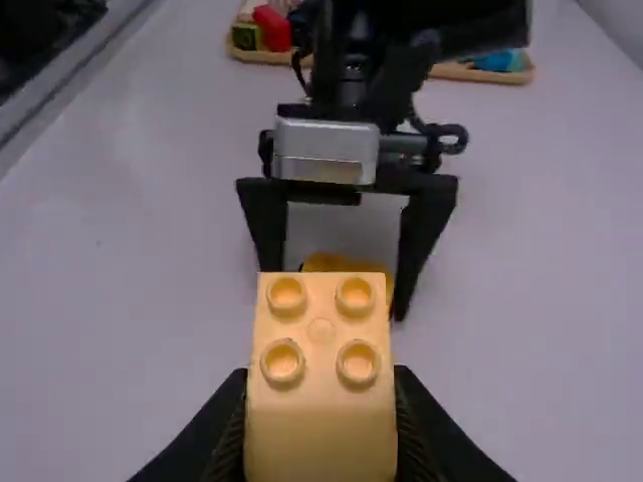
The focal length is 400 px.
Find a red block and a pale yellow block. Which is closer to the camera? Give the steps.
Red block: at (275, 25), depth ≈ 45.1 cm
Pale yellow block: at (319, 414), depth ≈ 8.3 cm
Depths: 8.3 < 45.1
Closer: pale yellow block
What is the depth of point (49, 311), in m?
0.237
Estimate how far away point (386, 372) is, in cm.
8.8
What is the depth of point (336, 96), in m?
0.215
